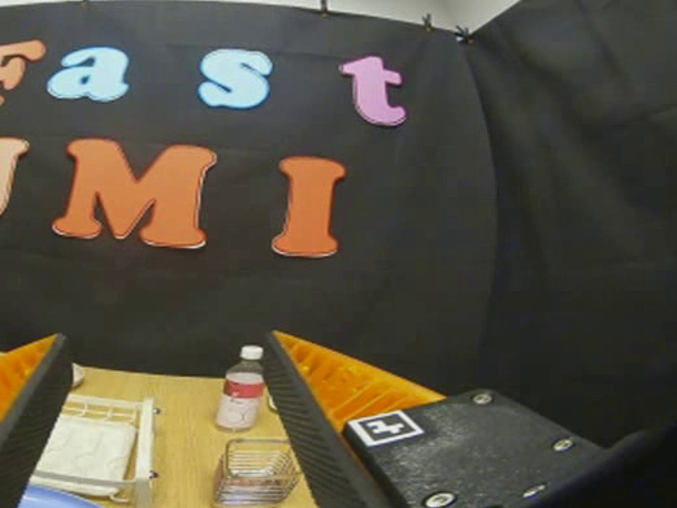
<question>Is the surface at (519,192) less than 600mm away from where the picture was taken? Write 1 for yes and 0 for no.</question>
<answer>0</answer>
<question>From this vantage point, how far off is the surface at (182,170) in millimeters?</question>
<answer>823mm</answer>
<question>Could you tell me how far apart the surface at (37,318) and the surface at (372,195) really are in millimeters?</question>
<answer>803mm</answer>
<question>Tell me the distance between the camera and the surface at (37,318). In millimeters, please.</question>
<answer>727mm</answer>
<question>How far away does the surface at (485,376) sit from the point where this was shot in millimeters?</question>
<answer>1008mm</answer>
